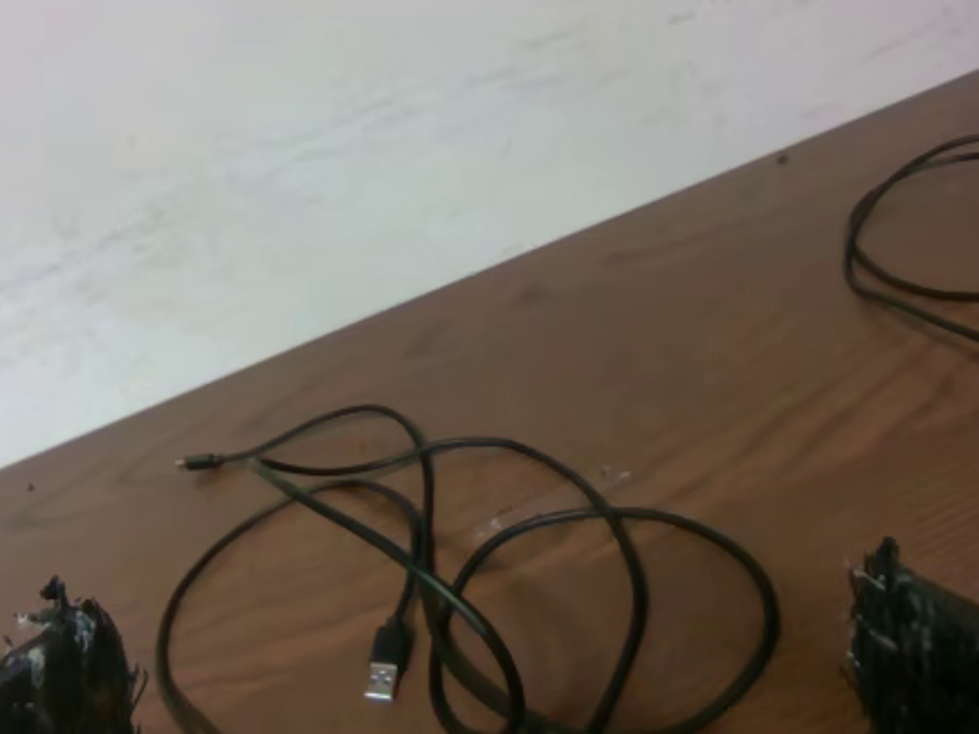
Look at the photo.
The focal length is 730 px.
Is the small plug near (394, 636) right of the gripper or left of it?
Left.
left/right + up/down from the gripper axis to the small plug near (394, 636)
Left by 34 millimeters / down by 160 millimeters.
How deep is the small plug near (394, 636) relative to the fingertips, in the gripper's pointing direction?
174 millimeters.
